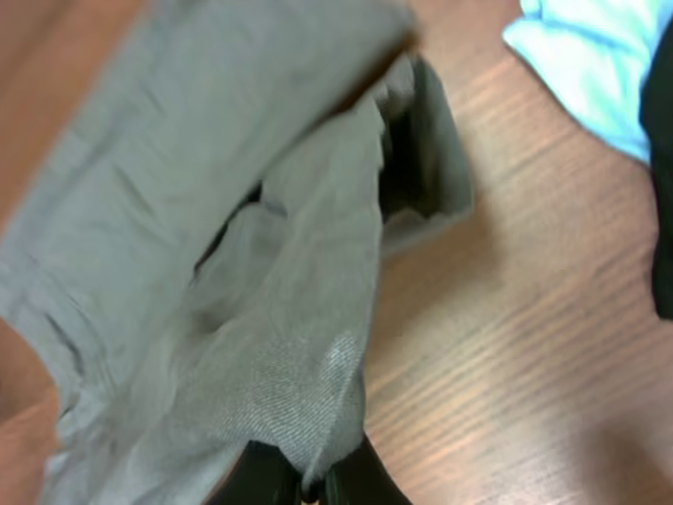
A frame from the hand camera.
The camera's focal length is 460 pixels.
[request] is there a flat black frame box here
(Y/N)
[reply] N
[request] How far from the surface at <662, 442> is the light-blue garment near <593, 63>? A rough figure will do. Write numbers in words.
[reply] Ten inches
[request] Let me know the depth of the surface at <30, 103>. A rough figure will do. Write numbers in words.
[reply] Twenty-one inches
